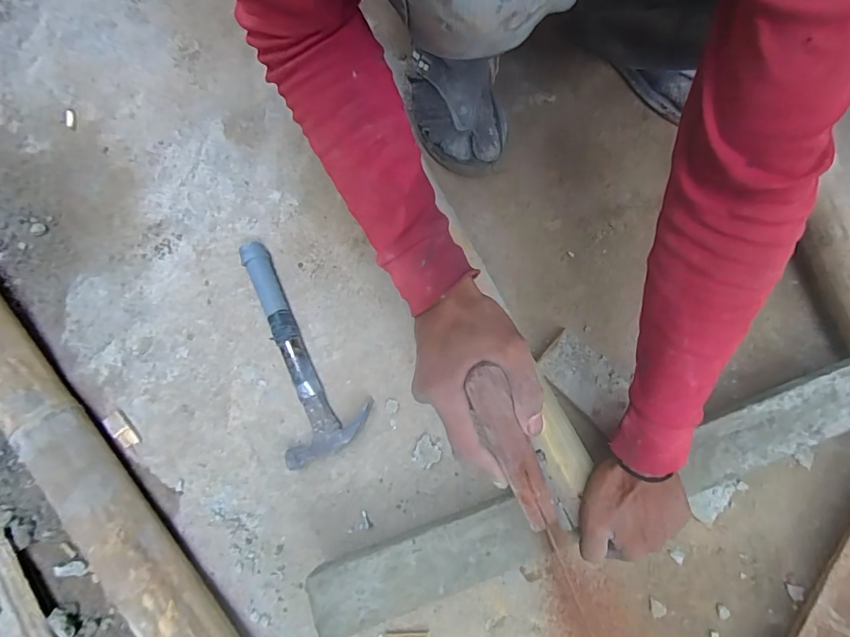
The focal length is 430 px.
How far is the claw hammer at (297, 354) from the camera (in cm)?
52.1
